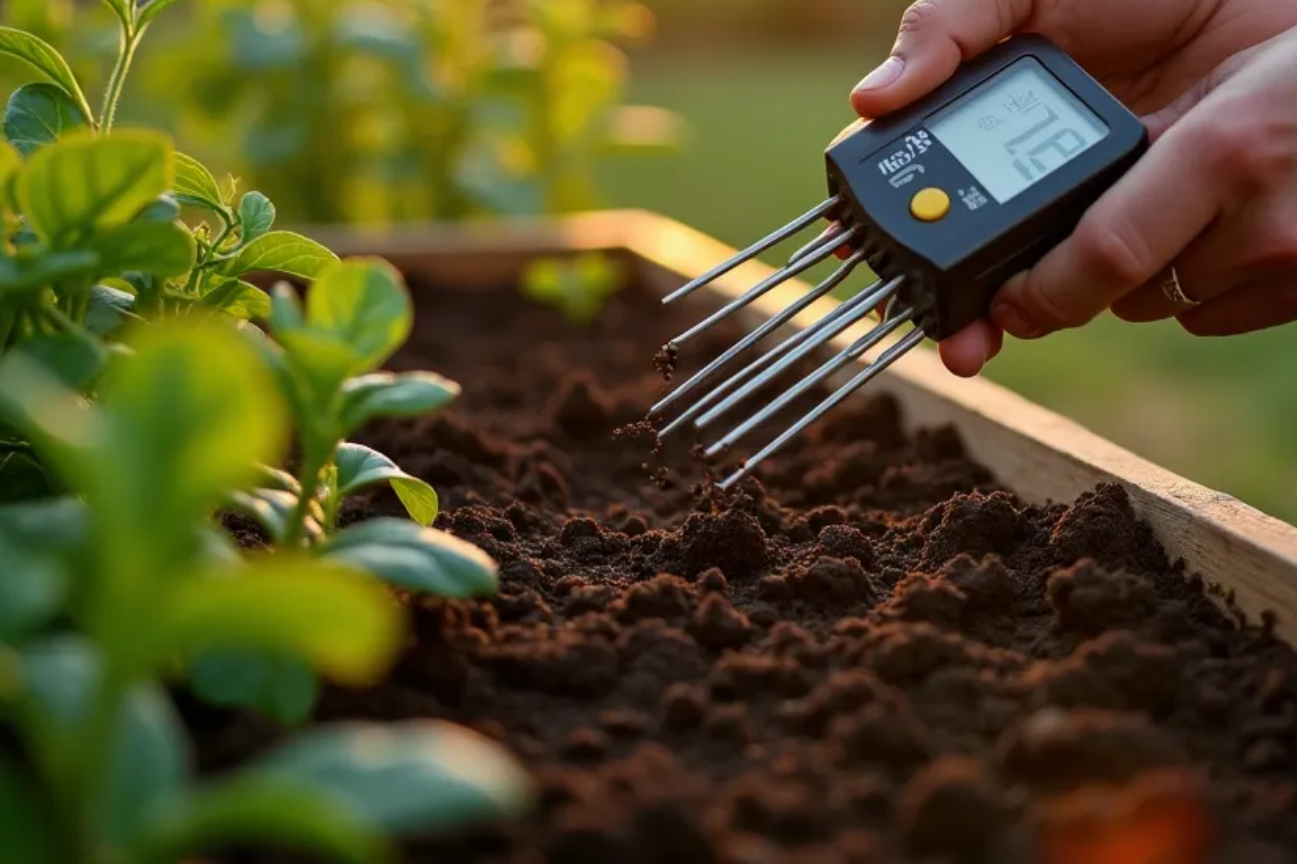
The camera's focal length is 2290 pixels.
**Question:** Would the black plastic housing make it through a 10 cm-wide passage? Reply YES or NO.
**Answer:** YES

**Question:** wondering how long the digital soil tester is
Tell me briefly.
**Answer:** Estimated 15.6 cm.

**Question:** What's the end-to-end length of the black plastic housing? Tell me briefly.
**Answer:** 8.3 cm or so.

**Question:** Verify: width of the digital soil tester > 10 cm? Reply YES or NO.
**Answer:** NO

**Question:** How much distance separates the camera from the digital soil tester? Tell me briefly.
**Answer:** Depth: 63.3 cm.

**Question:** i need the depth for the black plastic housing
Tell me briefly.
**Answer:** Around 63.1 cm.

